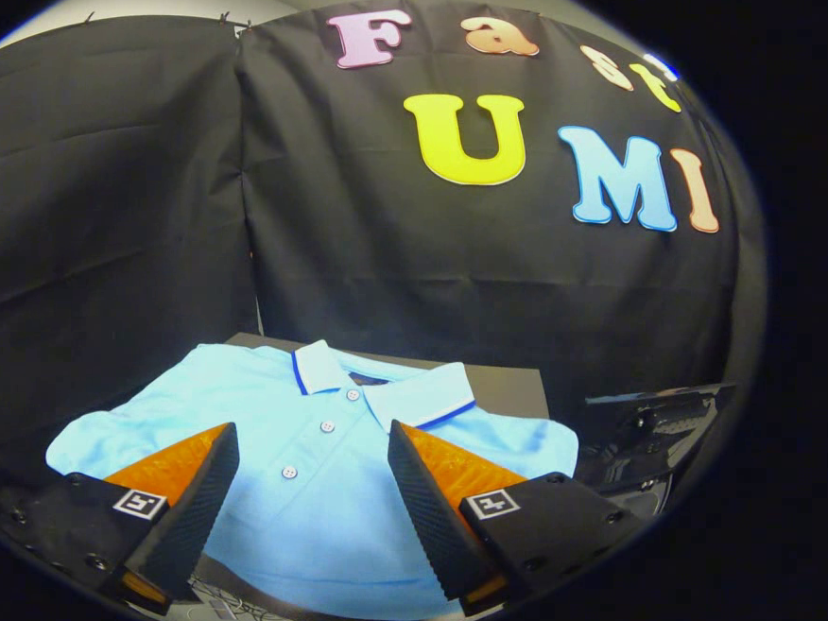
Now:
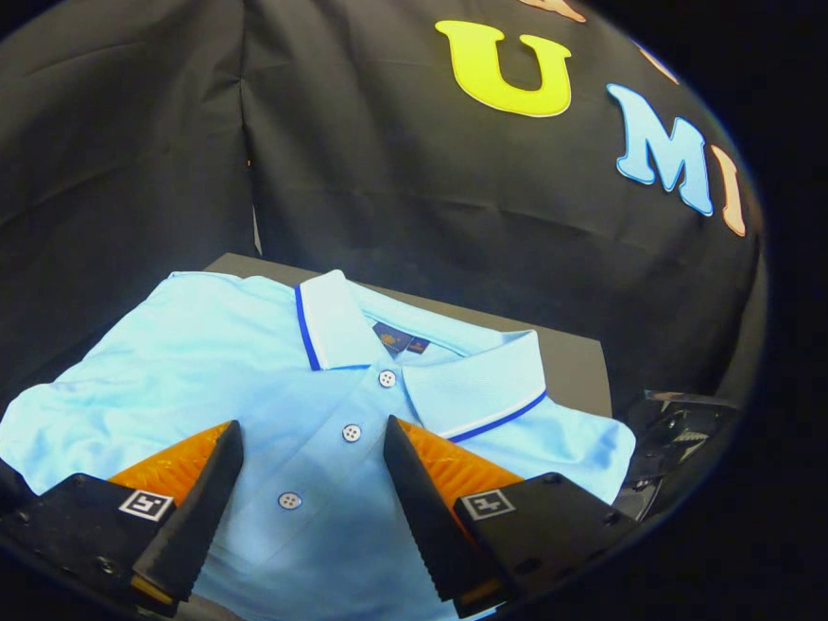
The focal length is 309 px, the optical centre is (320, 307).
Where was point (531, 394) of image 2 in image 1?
[457, 403]
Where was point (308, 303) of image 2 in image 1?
[300, 360]
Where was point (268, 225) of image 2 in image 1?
[270, 313]
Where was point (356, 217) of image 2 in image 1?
[346, 300]
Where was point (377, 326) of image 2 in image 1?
[351, 374]
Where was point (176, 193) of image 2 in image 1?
[189, 279]
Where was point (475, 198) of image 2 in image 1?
[449, 272]
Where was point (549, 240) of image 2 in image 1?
[521, 299]
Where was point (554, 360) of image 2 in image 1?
[491, 385]
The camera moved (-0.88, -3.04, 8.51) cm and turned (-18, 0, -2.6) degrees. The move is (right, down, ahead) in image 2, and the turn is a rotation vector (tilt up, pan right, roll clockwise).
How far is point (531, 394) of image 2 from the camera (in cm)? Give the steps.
In image 1: (457, 403)
Lens distortion: too large to triangulate
Depth ≈ 13.3 cm
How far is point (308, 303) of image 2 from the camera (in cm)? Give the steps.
In image 1: (300, 360)
Lens distortion: too large to triangulate
Depth ≈ 21.3 cm
